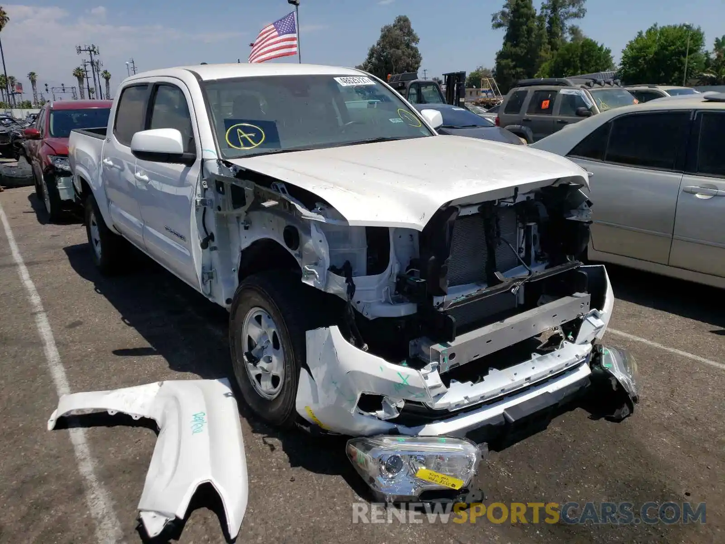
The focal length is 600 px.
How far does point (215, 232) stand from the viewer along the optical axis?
3.64m

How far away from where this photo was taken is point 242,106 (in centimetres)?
393

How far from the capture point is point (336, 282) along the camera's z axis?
8.96 ft

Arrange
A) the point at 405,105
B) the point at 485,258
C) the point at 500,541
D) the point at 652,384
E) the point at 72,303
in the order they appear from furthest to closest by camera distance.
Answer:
the point at 72,303 > the point at 405,105 > the point at 652,384 > the point at 485,258 > the point at 500,541

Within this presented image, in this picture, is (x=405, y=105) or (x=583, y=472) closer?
(x=583, y=472)

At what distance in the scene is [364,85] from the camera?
4656 mm

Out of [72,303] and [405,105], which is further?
[72,303]

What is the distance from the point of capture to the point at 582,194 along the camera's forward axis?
3.30 metres

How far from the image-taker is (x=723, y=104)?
4879 mm

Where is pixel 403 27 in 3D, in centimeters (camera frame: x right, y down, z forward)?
(502, -3020, 7369)

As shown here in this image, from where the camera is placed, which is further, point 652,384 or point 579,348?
point 652,384

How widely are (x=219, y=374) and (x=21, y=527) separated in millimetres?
1560

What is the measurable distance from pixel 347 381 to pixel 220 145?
1.84 meters

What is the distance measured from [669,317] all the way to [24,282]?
21.1 feet

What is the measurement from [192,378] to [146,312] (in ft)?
5.24

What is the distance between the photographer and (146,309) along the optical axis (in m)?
5.44

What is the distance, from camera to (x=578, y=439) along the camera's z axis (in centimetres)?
327

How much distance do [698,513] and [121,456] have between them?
2.89m

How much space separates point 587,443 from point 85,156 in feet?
18.0

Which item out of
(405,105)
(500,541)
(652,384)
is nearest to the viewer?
(500,541)

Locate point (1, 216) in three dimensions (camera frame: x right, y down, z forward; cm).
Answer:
(-646, -99, 1065)

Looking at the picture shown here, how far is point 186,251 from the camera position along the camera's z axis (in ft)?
13.2

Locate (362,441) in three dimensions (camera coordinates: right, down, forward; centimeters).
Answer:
(0, 77, 269)
